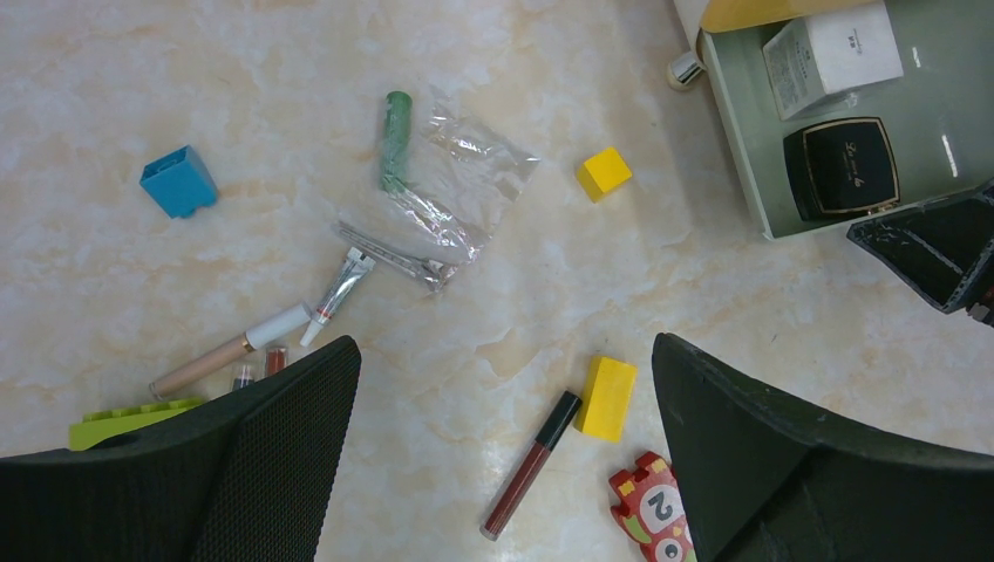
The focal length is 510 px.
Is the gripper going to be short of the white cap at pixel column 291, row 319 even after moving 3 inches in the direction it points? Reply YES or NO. YES
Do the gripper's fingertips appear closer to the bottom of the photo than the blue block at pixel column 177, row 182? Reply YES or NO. YES
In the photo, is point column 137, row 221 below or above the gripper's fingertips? above
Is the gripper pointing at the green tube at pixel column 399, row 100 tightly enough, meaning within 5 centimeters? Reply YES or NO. NO
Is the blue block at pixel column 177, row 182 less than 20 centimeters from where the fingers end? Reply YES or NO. NO
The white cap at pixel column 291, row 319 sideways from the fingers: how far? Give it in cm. left by 14 centimeters
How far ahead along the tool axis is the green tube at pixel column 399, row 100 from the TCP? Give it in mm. about 235 millimeters
